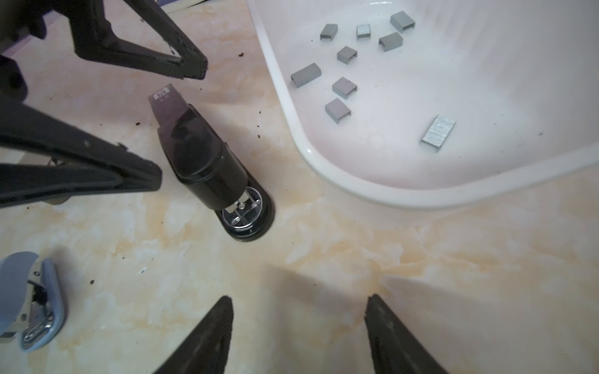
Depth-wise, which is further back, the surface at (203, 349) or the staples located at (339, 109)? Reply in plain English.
The staples located at (339, 109).
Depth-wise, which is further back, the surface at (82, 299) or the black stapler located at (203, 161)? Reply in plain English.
The surface at (82, 299).
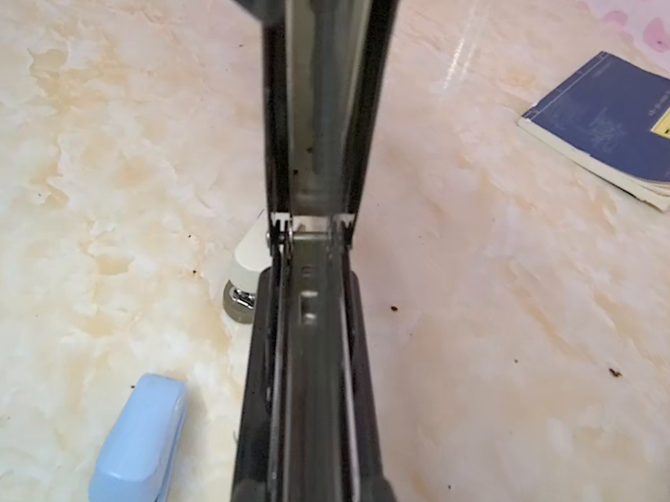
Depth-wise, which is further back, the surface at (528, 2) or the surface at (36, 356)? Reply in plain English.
The surface at (528, 2).
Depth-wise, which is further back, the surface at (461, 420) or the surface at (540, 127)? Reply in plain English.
The surface at (540, 127).
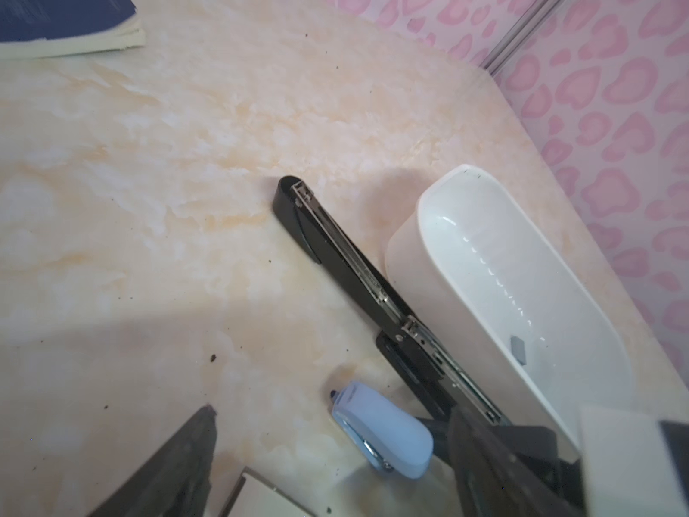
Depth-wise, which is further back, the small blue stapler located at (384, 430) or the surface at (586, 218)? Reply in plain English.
The surface at (586, 218).
